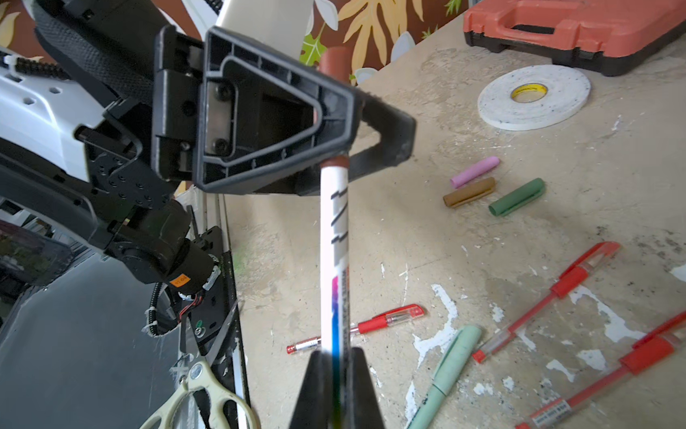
Q1. What's the distance from my viewpoint to point 633,388?
(A) 19.2 centimeters
(B) 11.1 centimeters
A1. (A)

Q2. Point 243,341 and point 633,388: distance?
(A) 58.5 centimeters
(B) 34.2 centimeters
A2. (B)

Q3. How far is point 243,341 from where the picture was taken?
(A) 32.8 centimeters
(B) 135.8 centimeters
(C) 52.6 centimeters
(D) 84.5 centimeters
A3. (A)

Q4. the depth at point 562,170?
(A) 30.4 centimeters
(B) 54.8 centimeters
A4. (A)

Q5. Please tell me the depth of point 544,141 as seen from the camera.
(A) 67.7 centimeters
(B) 8.1 centimeters
(C) 33.4 centimeters
(D) 16.4 centimeters
A5. (C)

Q6. distance camera point 152,322
(A) 183.1 centimeters
(B) 40.1 centimeters
(C) 85.7 centimeters
A6. (B)

Q7. camera to point 114,375 longer than camera to point 450,82?
(A) No
(B) Yes
A7. (A)

Q8. What's the as-the-crow-flies distance from point 114,375 to point 562,170?
(A) 61.3 centimeters
(B) 116.6 centimeters
A8. (A)

